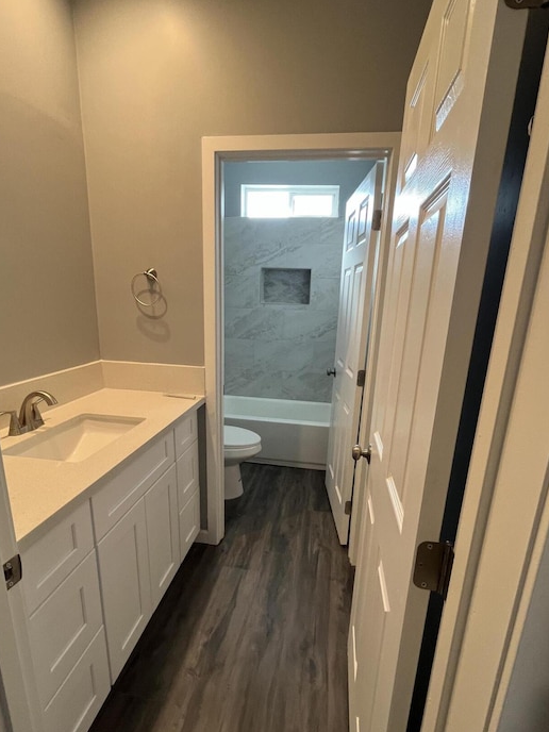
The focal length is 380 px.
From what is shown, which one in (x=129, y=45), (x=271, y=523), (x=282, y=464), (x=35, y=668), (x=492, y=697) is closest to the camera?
(x=492, y=697)

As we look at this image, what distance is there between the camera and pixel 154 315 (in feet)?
6.54

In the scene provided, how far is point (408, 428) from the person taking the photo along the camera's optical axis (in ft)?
2.37

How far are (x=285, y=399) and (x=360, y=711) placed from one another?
2.87m

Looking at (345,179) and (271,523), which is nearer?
(271,523)

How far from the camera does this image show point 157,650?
1462mm

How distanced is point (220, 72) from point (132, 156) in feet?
1.77

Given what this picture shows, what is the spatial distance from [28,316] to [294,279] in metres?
2.47

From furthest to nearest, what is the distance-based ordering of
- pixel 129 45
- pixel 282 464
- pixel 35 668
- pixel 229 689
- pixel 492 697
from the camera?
pixel 282 464
pixel 129 45
pixel 229 689
pixel 35 668
pixel 492 697

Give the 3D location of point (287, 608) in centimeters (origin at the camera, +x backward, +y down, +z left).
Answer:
(-170, 115, -6)

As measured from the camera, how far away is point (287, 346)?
3.72m

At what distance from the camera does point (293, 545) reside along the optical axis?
2141 millimetres

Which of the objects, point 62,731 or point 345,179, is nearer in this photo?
point 62,731

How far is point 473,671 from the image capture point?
45cm

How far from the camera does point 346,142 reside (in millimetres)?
1685

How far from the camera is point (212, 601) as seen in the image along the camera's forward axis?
1.72 m

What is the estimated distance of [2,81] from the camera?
1490 mm

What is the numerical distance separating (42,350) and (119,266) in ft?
1.91

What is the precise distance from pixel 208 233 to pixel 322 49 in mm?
872

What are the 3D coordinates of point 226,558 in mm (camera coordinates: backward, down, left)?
(-2027, 1081, 270)

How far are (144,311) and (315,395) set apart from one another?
7.00 feet

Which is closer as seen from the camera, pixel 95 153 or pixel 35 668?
pixel 35 668

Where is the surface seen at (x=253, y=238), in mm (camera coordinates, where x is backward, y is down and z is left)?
(-3630, -1162, 190)
